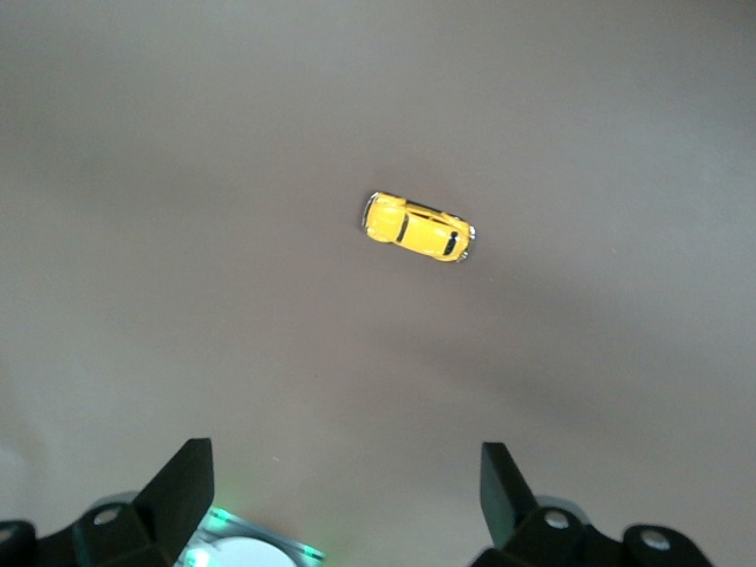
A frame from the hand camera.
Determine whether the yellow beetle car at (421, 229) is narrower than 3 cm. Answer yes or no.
no

